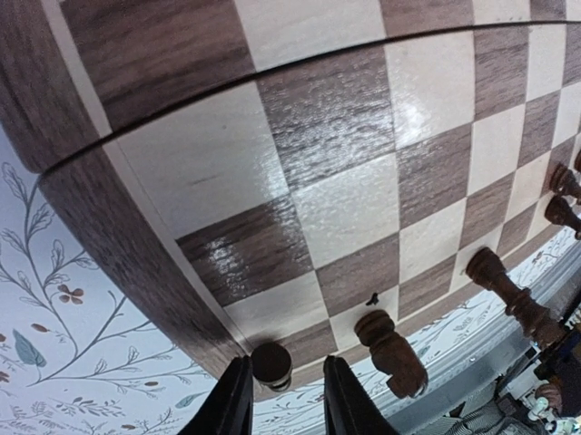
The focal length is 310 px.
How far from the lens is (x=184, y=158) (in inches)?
2.44

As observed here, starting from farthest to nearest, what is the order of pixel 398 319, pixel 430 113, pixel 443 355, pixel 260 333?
pixel 443 355
pixel 398 319
pixel 260 333
pixel 430 113

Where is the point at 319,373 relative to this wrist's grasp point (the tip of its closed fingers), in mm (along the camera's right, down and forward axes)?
(15, 27, 44)

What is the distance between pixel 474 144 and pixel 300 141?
0.199 feet

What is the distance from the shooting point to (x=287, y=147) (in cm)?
6.8

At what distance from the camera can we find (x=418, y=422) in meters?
0.501

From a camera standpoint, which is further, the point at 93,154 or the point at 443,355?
the point at 443,355

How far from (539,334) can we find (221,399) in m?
0.121

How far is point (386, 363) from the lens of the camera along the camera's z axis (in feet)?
0.340

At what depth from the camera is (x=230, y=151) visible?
65 mm

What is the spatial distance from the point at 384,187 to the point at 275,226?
0.106 feet

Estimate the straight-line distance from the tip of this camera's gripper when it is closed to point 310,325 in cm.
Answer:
2.1

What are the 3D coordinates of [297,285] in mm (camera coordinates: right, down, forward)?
(3, 23, 95)

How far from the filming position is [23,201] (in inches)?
2.97

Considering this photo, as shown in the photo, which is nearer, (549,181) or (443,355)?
(549,181)

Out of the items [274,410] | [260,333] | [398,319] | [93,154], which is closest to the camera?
[93,154]

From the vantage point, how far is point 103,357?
4.89 inches

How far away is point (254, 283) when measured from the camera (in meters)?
0.089

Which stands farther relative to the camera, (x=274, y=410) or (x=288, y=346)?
(x=274, y=410)

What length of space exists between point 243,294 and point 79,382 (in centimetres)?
13.4

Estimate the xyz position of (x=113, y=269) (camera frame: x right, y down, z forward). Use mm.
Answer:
(-45, 15, 71)

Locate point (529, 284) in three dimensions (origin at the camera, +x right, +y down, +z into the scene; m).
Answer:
(0.265, 0.078, 0.263)

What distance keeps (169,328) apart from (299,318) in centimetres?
4.5

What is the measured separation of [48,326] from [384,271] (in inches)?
5.73

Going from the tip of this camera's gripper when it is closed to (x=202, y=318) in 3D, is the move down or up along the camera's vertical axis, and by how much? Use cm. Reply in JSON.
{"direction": "up", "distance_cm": 1.9}

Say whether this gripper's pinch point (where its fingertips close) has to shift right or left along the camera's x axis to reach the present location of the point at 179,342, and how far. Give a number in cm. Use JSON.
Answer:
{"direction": "left", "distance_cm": 3.7}

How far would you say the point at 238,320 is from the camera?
0.315 feet
